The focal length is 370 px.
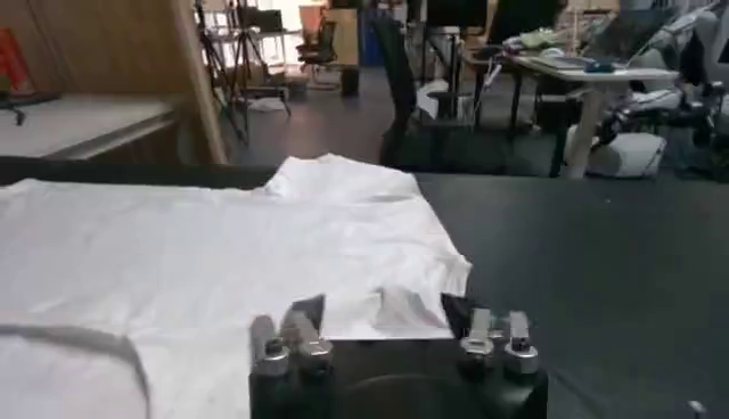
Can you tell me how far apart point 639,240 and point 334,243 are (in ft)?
1.01

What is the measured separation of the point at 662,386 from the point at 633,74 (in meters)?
1.36

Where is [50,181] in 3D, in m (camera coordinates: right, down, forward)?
(-0.492, -0.052, 0.572)

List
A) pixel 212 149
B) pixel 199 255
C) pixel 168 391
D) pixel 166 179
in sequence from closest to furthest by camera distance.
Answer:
1. pixel 168 391
2. pixel 199 255
3. pixel 166 179
4. pixel 212 149

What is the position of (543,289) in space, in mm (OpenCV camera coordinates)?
(148, 62, 309)

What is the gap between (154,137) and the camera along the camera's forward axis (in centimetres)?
116.6

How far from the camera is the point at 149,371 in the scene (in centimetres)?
24.6

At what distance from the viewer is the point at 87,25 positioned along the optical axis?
130.2cm

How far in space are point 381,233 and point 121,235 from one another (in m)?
0.29

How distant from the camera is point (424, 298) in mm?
291

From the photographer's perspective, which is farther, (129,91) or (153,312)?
(129,91)

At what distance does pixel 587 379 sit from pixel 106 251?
1.456ft

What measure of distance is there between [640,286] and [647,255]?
0.186 ft

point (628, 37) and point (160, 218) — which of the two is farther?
point (628, 37)

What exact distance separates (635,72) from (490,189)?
1.18 meters

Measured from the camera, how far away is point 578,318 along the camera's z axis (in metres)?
0.28

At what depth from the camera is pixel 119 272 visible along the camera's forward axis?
1.151 feet

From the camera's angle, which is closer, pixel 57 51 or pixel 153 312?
pixel 153 312

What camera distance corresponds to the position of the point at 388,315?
0.917ft

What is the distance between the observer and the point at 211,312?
297 mm

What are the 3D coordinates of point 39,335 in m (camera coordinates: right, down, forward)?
(-0.249, 0.091, 0.280)

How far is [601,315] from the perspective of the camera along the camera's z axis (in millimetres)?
280

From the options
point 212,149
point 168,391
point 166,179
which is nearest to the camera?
point 168,391
